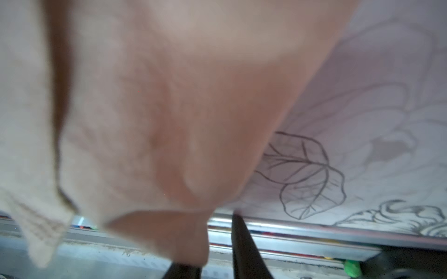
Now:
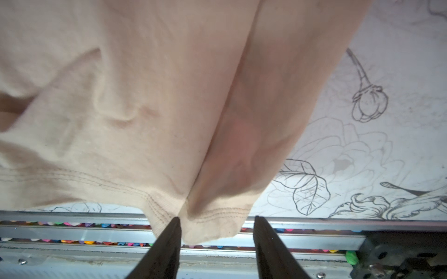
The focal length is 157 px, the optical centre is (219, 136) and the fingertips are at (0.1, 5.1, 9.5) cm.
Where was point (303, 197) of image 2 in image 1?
[298, 196]
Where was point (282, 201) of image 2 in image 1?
[261, 199]
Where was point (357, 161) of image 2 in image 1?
[425, 146]
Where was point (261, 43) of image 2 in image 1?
out of view
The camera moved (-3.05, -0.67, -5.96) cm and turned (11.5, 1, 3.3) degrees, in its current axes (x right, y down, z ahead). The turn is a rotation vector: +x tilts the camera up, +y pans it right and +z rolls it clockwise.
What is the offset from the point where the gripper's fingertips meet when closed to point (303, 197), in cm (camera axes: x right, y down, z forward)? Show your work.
Match in image 1: (298, 196)
Lens distortion: small
Corrected for the turn = (298, 196) rotated by (-11.5, -1, -3.3) degrees = (307, 230)
Disparity in y = 230 - 197 = 33 px
Pixels from centre = 230 - 136 = 94 px
Depth = (focal length * move down - pixels from centre * move ahead) / disparity = (157 * (-0.67) - 94 * (-5.96)) / 33 = (-105.19 - (-560.24)) / 33 = 455.05 / 33 = 13.8 cm
Right of the camera: about 7.4 cm
Down from the camera: about 4.9 cm
From the fingertips = (right, down, depth) - fingertips = (7.4, 4.9, 13.8) - (0.1, 5.1, 9.5) = (7.3, -0.2, 4.3) cm
Is that point where the fingertips would close? no
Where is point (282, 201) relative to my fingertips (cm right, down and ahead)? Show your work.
Match in image 1: (261, 199)
Lens distortion: small
Corrected for the turn = (261, 199) rotated by (-11.5, -1, -3.3) degrees = (267, 236)
Disparity in y = 236 - 201 = 35 px
Pixels from centre = 236 - 136 = 100 px
Depth = (focal length * move down - pixels from centre * move ahead) / disparity = (157 * (-0.67) - 100 * (-5.96)) / 35 = (-105.19 - (-596)) / 35 = 490.81 / 35 = 14.0 cm
Right of the camera: about 5.6 cm
Down from the camera: about 5.4 cm
From the fingertips = (right, down, depth) - fingertips = (5.6, 5.4, 14.0) - (0.1, 5.1, 9.5) = (5.5, 0.3, 4.5) cm
Is that point where the fingertips would close? no
